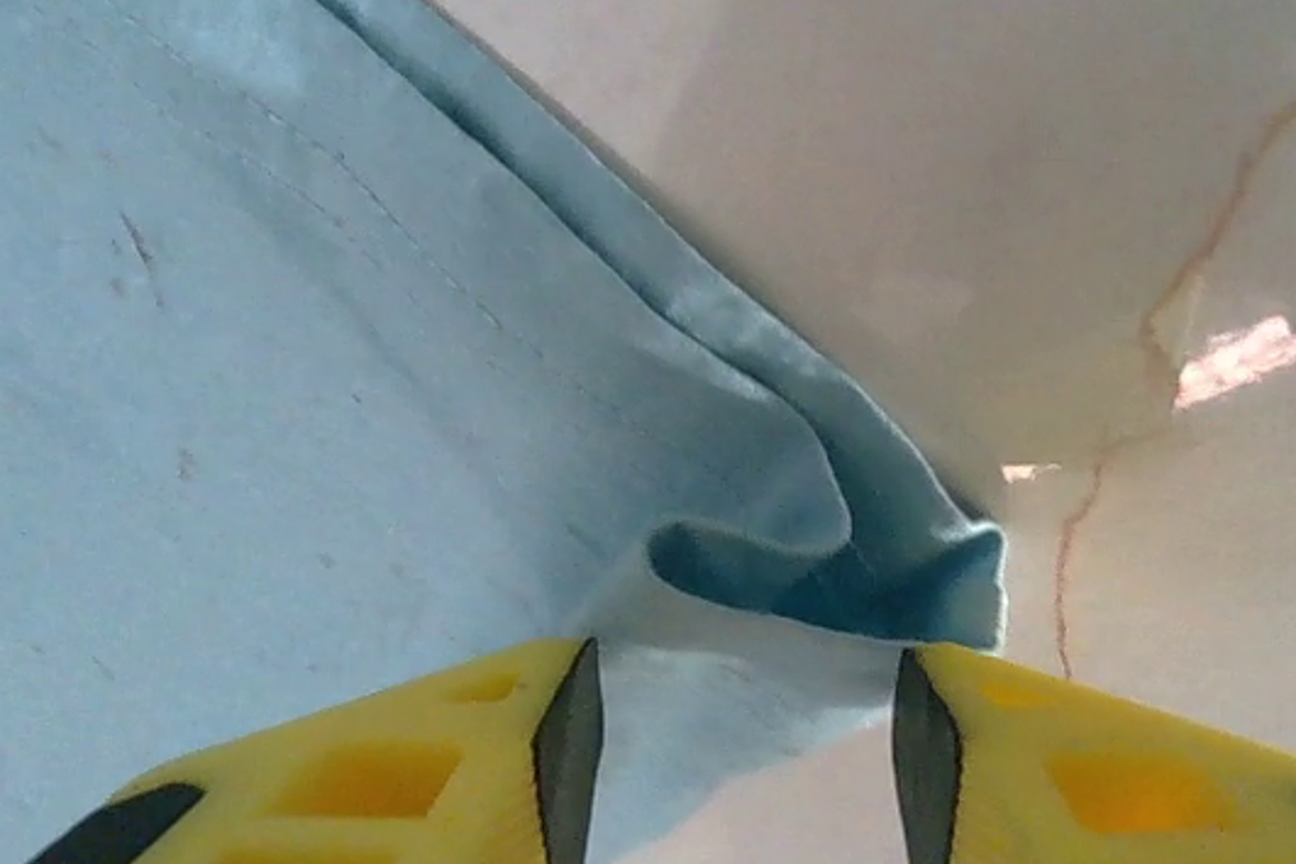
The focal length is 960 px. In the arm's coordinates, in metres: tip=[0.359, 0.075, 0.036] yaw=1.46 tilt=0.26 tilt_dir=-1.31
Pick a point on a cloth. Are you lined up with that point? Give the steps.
Cloth: at (325, 369)
Spot straight below the gripper: (785, 563)
Error right in the picture ≈ -0.058 m
Error up in the picture ≈ 0.014 m
Picture right, in the arm's axes = (cos(yaw), sin(yaw)) = (cos(1.46), sin(1.46)) = (0.111, 0.994)
Picture up, in the arm's axes = (-sin(yaw), cos(yaw)) = (-0.994, 0.111)
Move = error right · picture right + error up · picture up = -0.058 · (0.111, 0.994) + 0.014 · (-0.994, 0.111) = (-0.020, -0.056) m
Goal = tip + move = (0.359, 0.075) + (-0.020, -0.056) = (0.339, 0.019) m
Distance to move = √((-0.020)² + (-0.056)²) = 0.059 m
Lined up (within 0.02 m)? 0.059 ≥ 0.02, so no
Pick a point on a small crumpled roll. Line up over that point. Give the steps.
Small crumpled roll: at (860, 577)
Spot straight below the gripper: (785, 563)
Error right in the picture ≈ 0.008 m
Error up in the picture ≈ -0.001 m
Picture right, in the arm's axes = (cos(yaw), sin(yaw)) = (cos(1.46), sin(1.46)) = (0.111, 0.994)
Picture up, in the arm's axes = (-sin(yaw), cos(yaw)) = (-0.994, 0.111)
Move = error right · picture right + error up · picture up = 0.008 · (0.111, 0.994) + (-0.001) · (-0.994, 0.111) = (0.002, 0.008) m
Goal = tip + move = (0.359, 0.075) + (0.002, 0.008) = (0.361, 0.083) m
Distance to move = √(0.002² + 0.008²) = 0.008 m
Lined up before moving (within 0.02 m)? 0.008 < 0.02, so yes
